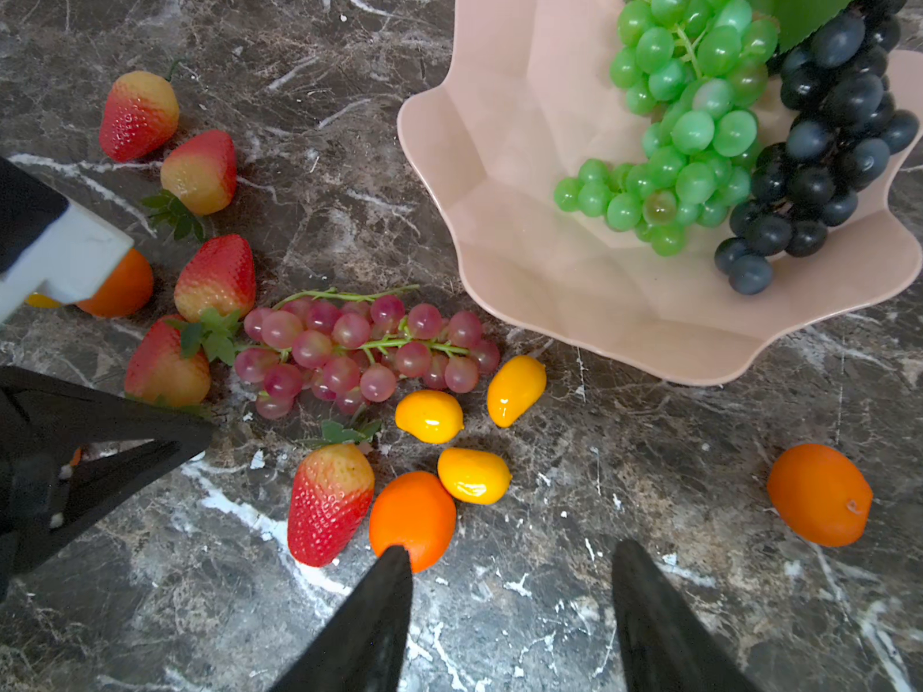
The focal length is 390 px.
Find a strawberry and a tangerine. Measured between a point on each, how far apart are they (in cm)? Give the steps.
Strawberry: at (334, 479), depth ≈ 19.4 cm
Tangerine: at (819, 488), depth ≈ 18.1 cm
Difference across the image ≈ 23.2 cm
Depth difference = 19.4 - 18.1 = 1.3 cm
Straight-line distance = sqrt(difference across the image^2 + depth difference^2) = sqrt(23.2^2 + 1.3^2) = 23.2 cm
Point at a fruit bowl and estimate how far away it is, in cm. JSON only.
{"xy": [526, 111], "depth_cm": 24.2}
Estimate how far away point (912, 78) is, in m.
0.18
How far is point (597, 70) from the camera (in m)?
0.25
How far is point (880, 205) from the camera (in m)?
0.19
